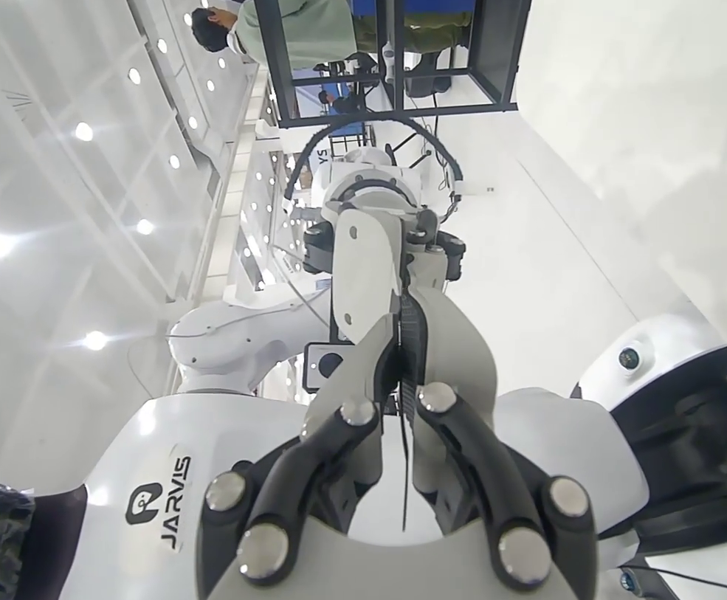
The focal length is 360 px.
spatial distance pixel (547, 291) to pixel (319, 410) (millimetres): 1668
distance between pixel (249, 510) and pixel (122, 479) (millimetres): 327
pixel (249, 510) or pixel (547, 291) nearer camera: pixel (249, 510)
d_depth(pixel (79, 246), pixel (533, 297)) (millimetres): 2108
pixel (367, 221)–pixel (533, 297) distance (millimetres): 1673
